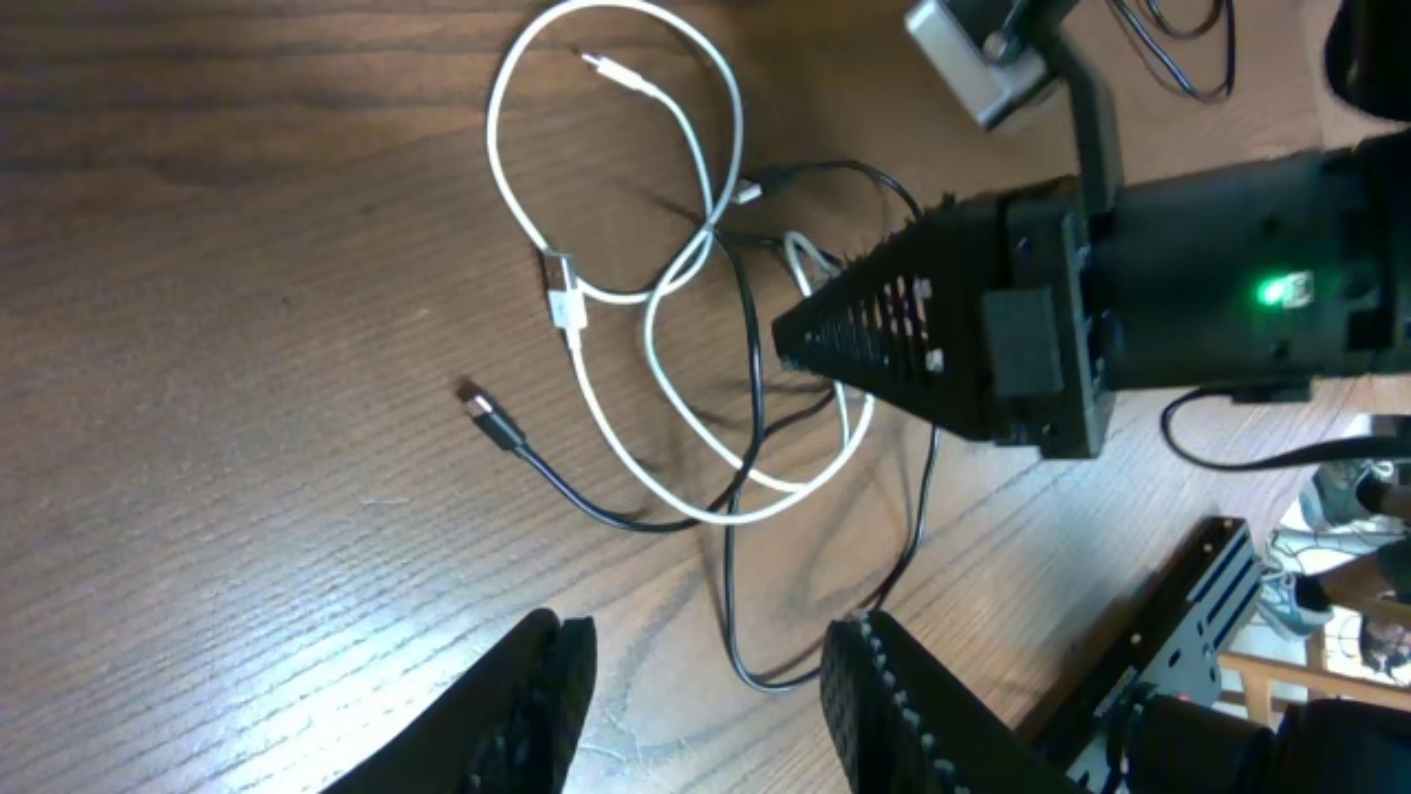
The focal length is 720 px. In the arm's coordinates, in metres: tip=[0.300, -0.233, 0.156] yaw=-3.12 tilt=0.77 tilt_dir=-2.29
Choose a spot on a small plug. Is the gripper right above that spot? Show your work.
Small plug: at (488, 415)
Where the gripper would land: (431, 533)
Error right in the picture ≈ 0.016 m
Error up in the picture ≈ 0.039 m
Picture right, in the arm's axes = (cos(yaw), sin(yaw)) = (cos(-3.12), sin(-3.12)) = (-1.000, -0.022)
Picture up, in the arm's axes = (-sin(yaw), cos(yaw)) = (0.022, -1.000)
Move = error right × picture right + error up × picture up = 0.016 × (-1.000, -0.022) + 0.039 × (0.022, -1.000) = (-0.015, -0.039) m
Goal = tip + move = (0.300, -0.233) + (-0.015, -0.039) = (0.285, -0.272) m
Distance to move = √((-0.015)² + (-0.039)²) = 0.042 m
Lined up (within 0.02 m)? 0.042 ≥ 0.02, so no
